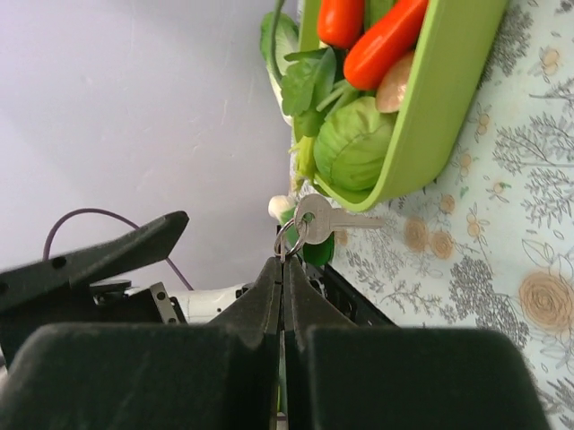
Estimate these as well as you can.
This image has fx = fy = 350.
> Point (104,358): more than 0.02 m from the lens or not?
Yes.
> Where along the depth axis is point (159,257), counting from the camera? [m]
0.226 m.
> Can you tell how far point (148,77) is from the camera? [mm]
722 mm.
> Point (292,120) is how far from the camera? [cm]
51.1 cm.
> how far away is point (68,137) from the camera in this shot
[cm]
70.7 cm.
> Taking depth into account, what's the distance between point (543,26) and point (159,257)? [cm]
30.0 cm.
